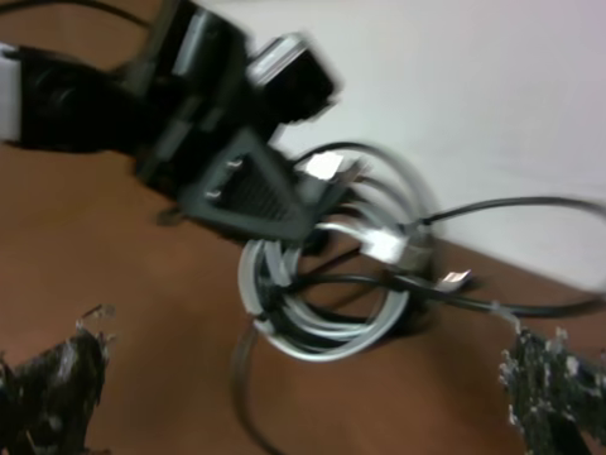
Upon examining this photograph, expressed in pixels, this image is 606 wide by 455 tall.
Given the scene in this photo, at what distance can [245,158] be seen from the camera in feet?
0.738

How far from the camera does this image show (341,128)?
0.688 m

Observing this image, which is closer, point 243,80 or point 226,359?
point 243,80

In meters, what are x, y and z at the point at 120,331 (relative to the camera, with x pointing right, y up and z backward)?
(-0.254, -0.145, -0.565)

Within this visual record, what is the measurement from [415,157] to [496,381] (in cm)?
32.1

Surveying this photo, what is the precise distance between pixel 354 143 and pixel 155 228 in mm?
410

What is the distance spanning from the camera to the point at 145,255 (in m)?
0.713

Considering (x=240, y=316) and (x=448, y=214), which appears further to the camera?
(x=448, y=214)

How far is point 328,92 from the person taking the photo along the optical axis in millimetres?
266

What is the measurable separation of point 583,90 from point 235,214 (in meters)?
0.414

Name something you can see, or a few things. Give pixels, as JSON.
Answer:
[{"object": "white coil", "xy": [328, 321]}]

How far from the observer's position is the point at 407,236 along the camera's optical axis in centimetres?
20.3

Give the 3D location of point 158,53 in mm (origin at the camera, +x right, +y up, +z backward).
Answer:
(-96, 116, -269)

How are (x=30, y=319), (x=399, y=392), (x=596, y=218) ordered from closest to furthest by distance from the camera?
1. (x=399, y=392)
2. (x=596, y=218)
3. (x=30, y=319)

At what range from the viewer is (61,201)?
885 mm

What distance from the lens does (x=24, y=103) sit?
22.5cm

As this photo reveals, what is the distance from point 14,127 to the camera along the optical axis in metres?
0.226

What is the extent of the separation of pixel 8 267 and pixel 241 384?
55.1cm
